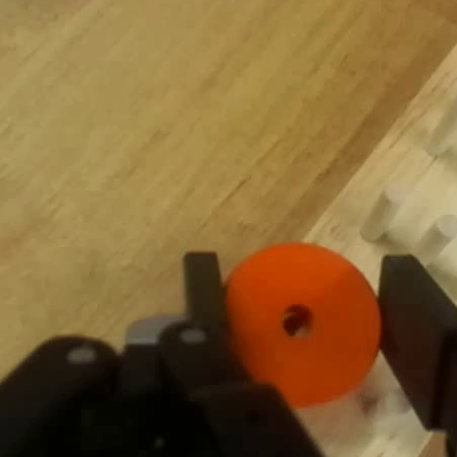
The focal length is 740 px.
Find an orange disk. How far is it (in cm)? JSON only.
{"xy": [299, 294], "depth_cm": 16.9}
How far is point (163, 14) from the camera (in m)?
0.249
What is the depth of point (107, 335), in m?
0.206
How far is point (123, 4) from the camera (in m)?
0.251
